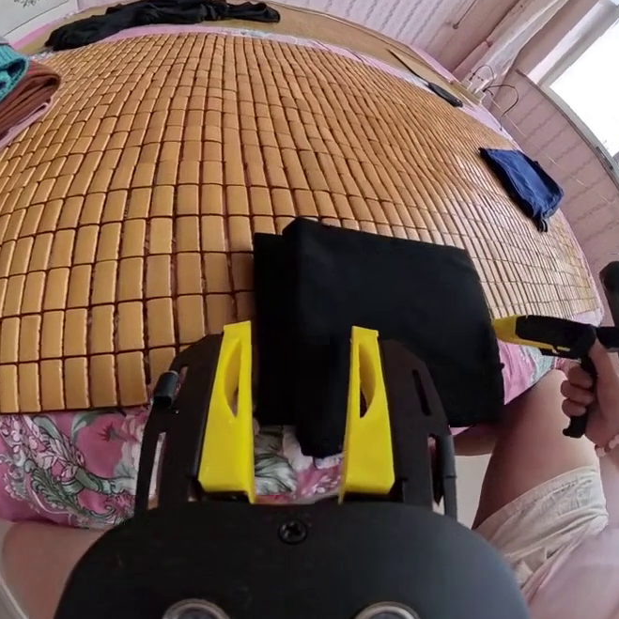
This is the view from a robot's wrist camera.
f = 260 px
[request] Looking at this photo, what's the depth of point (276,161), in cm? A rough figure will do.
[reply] 31 cm or so.
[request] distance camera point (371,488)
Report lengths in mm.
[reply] 58 mm from the camera.
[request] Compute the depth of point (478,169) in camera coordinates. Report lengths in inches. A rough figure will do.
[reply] Roughly 22 in from the viewpoint.
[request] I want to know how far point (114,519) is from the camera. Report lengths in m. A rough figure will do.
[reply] That's 0.14 m.
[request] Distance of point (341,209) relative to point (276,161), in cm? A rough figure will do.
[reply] Just about 11 cm.
